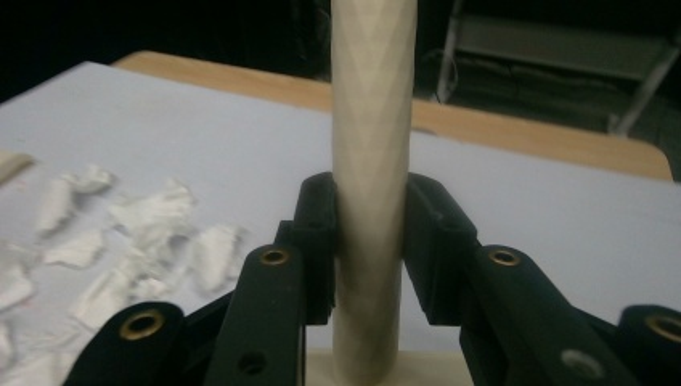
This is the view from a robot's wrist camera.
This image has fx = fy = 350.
| the point at (143,90) behind the point at (146,274) (depth) (cm) | 21 |
| nearer item, the point at (182,216) vs the point at (103,303) | point at (103,303) |
| the point at (167,275) observed depth (cm) | 27 |
| the point at (47,332) distance to camera (cm) | 24 |
